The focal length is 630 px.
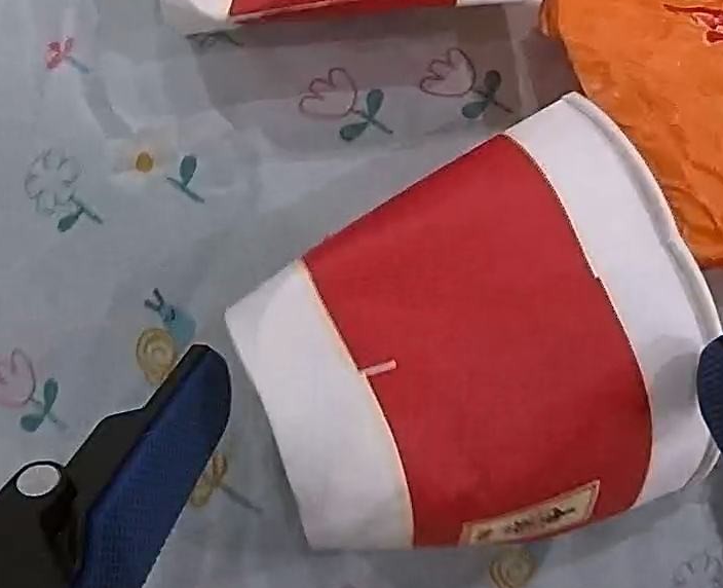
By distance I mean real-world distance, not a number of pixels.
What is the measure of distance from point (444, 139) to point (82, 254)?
3.75 inches

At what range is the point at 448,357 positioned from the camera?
101mm

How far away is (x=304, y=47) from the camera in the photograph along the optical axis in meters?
0.15

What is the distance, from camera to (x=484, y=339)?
102 millimetres

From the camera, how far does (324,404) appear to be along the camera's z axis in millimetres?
98

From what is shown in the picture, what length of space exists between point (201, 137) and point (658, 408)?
0.394 ft

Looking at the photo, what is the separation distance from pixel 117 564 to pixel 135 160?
103mm

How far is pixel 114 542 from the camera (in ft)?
0.26

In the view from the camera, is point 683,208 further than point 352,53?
No

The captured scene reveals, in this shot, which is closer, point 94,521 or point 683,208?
point 94,521

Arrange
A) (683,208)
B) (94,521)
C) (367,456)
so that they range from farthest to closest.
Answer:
(683,208) > (367,456) > (94,521)

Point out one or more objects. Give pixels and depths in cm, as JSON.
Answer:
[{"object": "crumpled orange bag", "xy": [704, 54], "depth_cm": 12.4}]

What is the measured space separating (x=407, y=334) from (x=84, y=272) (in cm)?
9.0

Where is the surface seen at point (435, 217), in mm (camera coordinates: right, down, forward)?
(13, -14, 113)

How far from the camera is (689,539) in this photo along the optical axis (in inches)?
5.46

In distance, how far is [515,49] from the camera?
153mm

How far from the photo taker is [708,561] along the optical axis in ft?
0.45

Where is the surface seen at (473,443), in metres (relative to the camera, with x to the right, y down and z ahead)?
(0.018, 0.025, 0.101)
